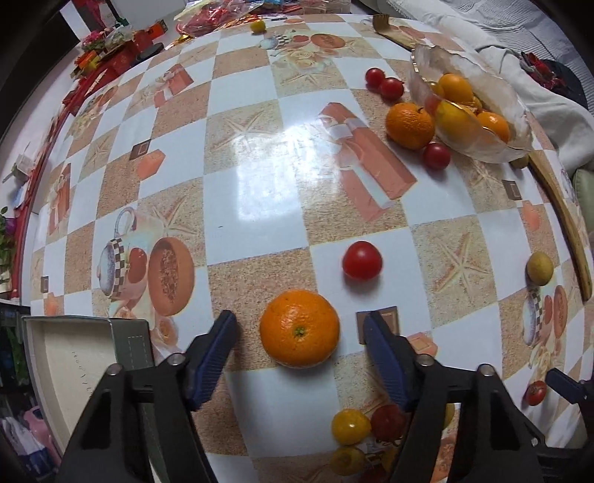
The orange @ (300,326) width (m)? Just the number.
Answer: 0.036
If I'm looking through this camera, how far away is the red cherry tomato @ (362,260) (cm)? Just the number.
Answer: 11.3
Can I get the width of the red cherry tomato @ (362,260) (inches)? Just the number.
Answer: 0.8
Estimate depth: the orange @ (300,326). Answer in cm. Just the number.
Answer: 9.5
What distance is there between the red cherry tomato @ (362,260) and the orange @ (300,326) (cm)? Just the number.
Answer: 4.5
